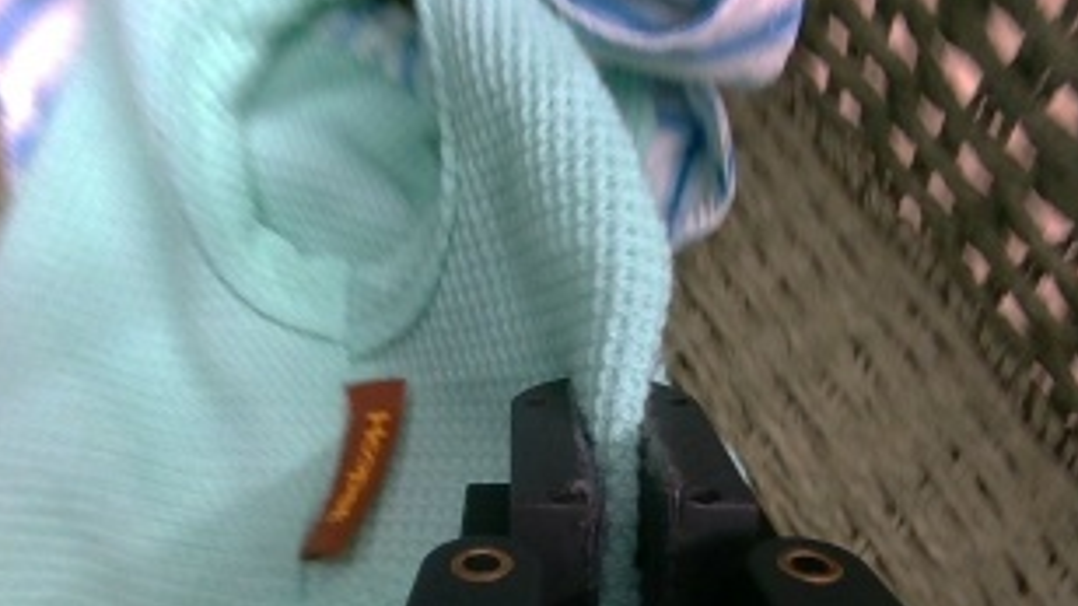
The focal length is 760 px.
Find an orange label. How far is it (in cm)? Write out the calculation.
Pixel: (376, 397)
Edges: (330, 556), (383, 381)
Apparent size = √((383 − 330)² + (556 − 381)²) = 183 px
True size ≈ 3.0 cm
Depth = focal length × true size ÷ apparent size = 760 × 3.0 ÷ 183 = 12.5 cm
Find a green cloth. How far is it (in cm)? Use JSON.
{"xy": [292, 229], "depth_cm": 13.7}
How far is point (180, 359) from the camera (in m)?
0.129
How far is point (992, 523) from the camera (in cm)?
15.0
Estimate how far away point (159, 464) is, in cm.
12.4
